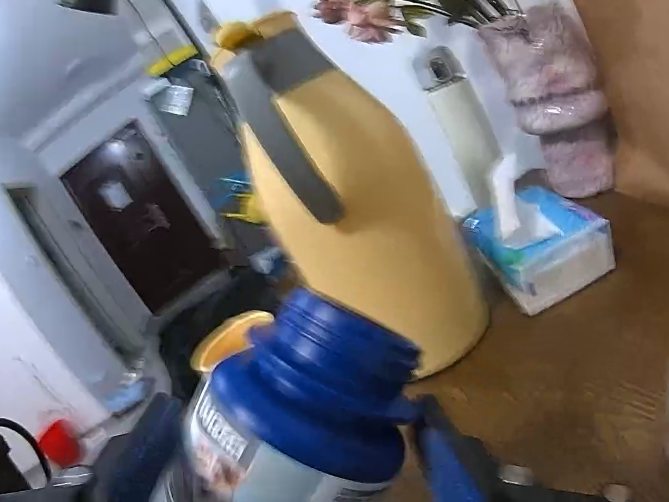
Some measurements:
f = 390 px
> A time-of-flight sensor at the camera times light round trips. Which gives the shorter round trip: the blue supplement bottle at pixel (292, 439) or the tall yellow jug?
the blue supplement bottle
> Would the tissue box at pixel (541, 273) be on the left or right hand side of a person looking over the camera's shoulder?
right
